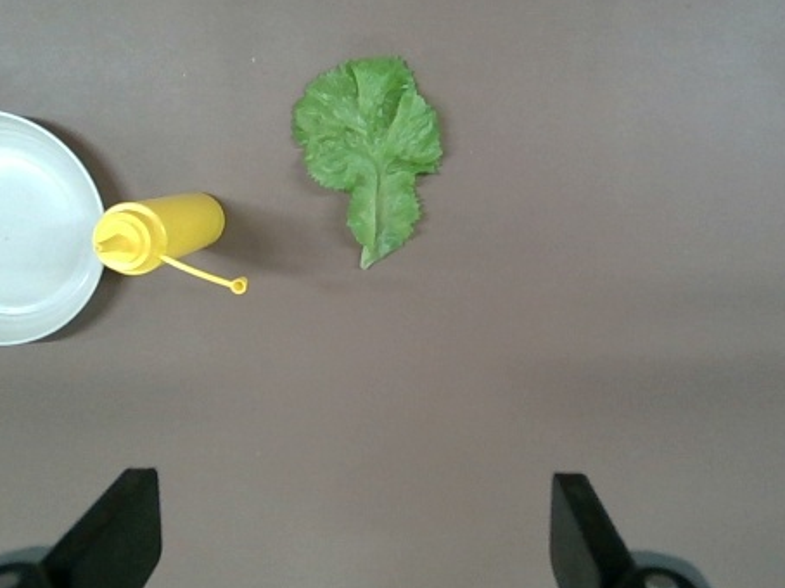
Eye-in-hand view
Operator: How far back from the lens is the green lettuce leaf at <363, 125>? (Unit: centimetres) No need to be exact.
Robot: 55 centimetres
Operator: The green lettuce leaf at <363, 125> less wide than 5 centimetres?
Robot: no
